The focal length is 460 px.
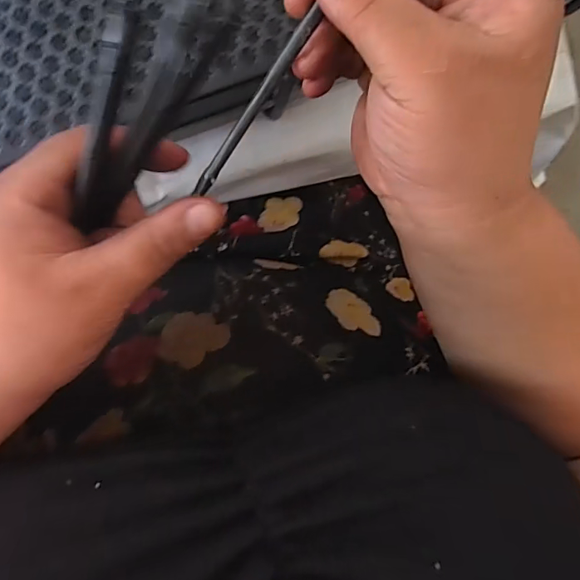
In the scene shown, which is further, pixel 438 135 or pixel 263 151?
pixel 263 151

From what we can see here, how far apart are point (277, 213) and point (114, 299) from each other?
21.4cm

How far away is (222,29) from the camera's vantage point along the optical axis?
8.04 inches

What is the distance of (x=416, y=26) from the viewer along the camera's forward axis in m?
0.140

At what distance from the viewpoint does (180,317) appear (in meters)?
0.267

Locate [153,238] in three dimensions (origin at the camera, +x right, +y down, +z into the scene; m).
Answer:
(-0.050, -0.019, 0.160)

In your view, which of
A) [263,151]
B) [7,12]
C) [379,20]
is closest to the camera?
[379,20]

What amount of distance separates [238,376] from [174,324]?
49mm

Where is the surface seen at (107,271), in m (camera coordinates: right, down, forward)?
(-0.063, -0.007, 0.152)

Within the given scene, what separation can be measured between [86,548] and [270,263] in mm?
207

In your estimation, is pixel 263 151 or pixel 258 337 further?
pixel 263 151

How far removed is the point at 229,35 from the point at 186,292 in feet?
0.494

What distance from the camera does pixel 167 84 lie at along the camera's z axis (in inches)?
7.91

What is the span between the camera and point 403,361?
0.298 metres

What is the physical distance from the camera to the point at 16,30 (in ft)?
0.602

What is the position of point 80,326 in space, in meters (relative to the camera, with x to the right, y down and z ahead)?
(-0.074, 0.013, 0.156)

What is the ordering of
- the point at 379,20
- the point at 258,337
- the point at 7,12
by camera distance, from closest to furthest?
the point at 379,20 < the point at 7,12 < the point at 258,337

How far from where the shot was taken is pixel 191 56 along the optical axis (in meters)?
0.203

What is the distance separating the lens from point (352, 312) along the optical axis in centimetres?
29.9

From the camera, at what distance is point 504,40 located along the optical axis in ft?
0.475

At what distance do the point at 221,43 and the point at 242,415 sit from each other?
177 millimetres

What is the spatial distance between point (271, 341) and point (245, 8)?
173 millimetres

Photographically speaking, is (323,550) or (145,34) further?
(145,34)
